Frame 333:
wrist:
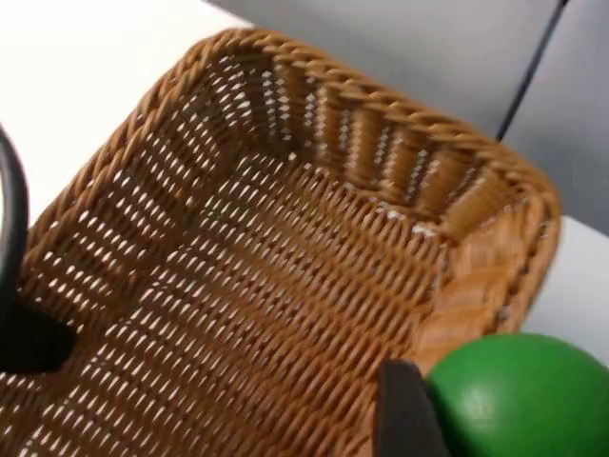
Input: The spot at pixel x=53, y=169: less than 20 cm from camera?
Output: no
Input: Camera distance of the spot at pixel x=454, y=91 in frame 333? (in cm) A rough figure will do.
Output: 46 cm or so.
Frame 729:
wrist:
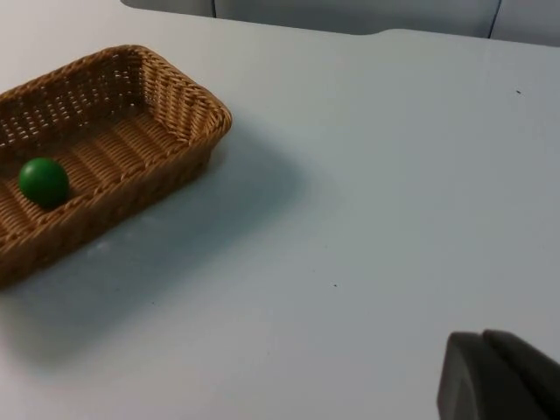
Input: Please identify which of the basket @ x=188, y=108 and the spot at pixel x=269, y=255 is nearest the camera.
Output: Looks like the spot at pixel x=269, y=255.
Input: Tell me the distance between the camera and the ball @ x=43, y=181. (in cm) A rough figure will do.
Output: Looks like 48 cm.
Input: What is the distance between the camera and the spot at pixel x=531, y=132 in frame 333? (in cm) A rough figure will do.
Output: That's 45 cm.
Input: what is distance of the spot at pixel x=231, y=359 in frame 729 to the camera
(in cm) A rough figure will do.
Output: About 41 cm.
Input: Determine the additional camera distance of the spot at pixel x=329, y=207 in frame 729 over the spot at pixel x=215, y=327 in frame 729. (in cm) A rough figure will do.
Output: Around 9 cm, I think.
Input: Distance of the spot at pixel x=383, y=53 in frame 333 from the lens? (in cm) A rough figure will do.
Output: The spot at pixel x=383, y=53 in frame 333 sits about 48 cm away.
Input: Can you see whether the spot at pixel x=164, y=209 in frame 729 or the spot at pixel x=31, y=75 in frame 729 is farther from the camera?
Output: The spot at pixel x=31, y=75 in frame 729, by depth.
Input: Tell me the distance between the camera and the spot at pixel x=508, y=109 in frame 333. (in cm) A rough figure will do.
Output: 44 cm or so.
